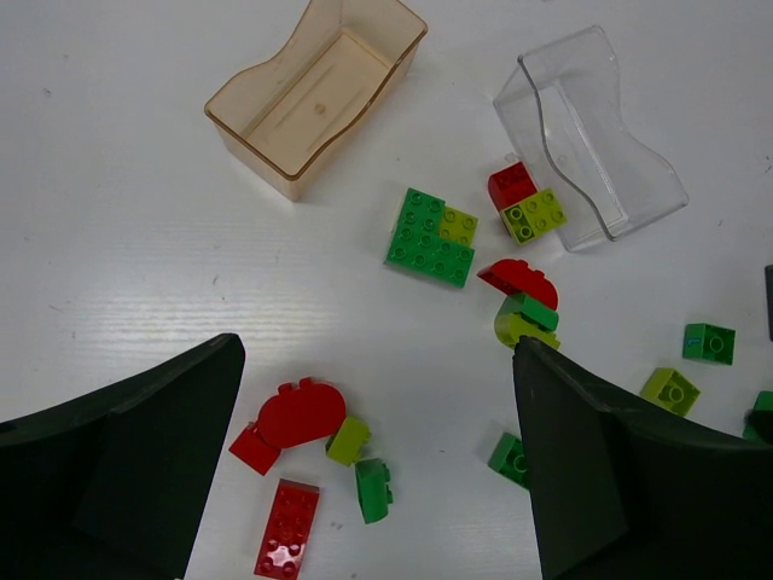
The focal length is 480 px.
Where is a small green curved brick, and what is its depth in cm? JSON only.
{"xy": [667, 389], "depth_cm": 39.8}
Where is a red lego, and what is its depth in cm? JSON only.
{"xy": [280, 556], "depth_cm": 33.7}
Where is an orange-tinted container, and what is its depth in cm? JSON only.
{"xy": [291, 109], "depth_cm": 39.3}
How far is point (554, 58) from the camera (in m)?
0.400
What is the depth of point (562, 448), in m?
0.100
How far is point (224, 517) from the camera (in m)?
0.352
